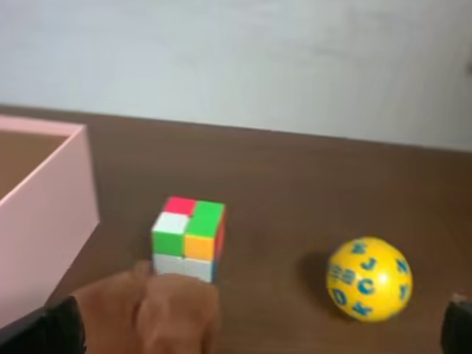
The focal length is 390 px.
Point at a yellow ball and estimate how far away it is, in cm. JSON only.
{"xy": [370, 283], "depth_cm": 27.6}
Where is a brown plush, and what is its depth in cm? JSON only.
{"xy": [148, 313], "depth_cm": 21.1}
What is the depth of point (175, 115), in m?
0.61
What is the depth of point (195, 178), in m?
0.47
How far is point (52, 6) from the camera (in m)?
0.53
